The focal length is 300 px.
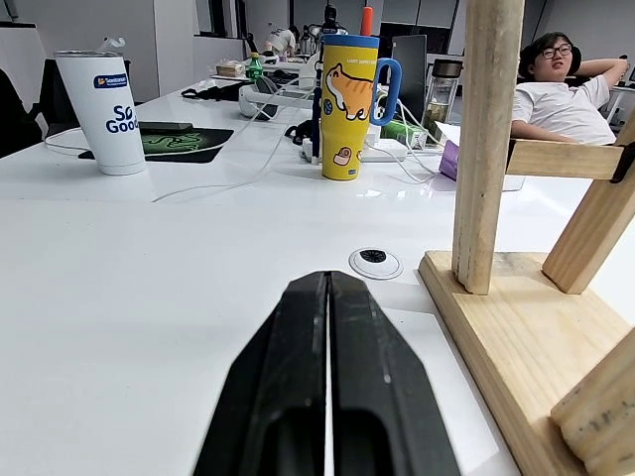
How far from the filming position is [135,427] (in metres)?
0.170

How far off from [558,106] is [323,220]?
1538mm

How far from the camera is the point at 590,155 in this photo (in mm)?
212

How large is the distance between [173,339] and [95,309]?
0.077 m

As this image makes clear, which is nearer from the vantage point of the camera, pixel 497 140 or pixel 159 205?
pixel 497 140

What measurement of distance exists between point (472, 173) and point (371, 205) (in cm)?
25.2

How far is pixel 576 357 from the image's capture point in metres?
0.200

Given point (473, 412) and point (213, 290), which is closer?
point (473, 412)

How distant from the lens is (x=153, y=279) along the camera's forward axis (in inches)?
10.87

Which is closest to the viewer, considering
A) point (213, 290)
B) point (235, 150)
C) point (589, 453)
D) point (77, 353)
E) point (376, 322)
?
point (376, 322)

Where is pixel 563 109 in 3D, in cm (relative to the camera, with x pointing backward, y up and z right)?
(-132.1, 66.3, 105.3)

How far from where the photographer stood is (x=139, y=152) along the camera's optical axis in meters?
0.493

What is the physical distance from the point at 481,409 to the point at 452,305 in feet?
0.254

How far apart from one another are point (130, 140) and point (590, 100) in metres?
1.867

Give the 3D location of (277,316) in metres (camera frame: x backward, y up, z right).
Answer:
(-0.074, -0.014, -0.012)

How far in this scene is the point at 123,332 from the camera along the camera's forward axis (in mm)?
224

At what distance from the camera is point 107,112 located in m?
0.430

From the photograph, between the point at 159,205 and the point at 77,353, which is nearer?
the point at 77,353

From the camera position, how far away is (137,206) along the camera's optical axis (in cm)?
39.1

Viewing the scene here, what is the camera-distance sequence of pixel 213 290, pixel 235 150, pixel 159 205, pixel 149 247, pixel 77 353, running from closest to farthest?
pixel 77 353
pixel 213 290
pixel 149 247
pixel 159 205
pixel 235 150

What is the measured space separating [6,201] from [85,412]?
37.9 cm

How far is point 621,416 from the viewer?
126 mm

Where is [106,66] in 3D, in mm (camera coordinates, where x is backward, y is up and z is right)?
(-406, 262, -295)
